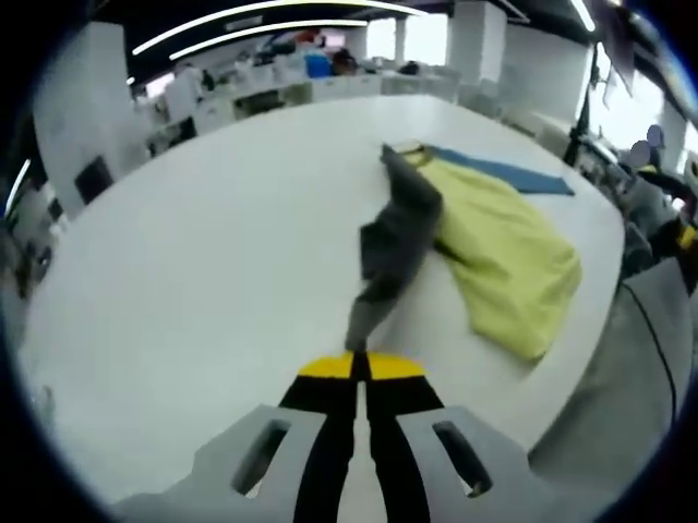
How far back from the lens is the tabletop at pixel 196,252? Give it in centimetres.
Maybe 28.3 cm.
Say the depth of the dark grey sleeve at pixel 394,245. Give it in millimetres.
Its depth is about 268 mm.
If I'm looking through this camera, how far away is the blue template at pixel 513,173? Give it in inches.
The camera is 17.5 in from the blue template at pixel 513,173.
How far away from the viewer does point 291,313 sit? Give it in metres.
Maybe 0.229 m.
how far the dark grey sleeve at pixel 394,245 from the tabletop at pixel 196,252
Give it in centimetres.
Roughly 28.1 cm.
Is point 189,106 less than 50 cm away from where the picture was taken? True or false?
False
